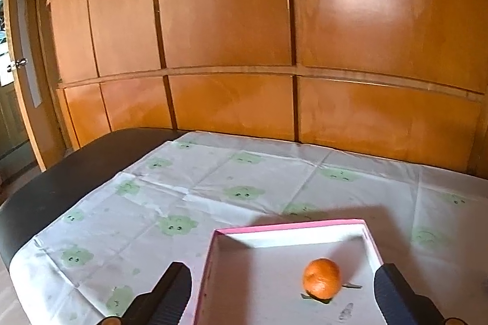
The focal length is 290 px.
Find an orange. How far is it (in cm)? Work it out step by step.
Position in the image: (321, 278)
Opposite edges: (304, 269), (340, 287)
Span in pixels = sqrt((340 - 304)**2 + (287 - 269)**2) = 40 px
Physical span ~ 4.0 cm
Depth = focal length * physical span / span in pixels = 290 * 4.0 / 40 = 29.0 cm
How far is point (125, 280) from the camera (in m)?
0.308
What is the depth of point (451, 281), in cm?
28.1
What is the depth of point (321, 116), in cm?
57.5
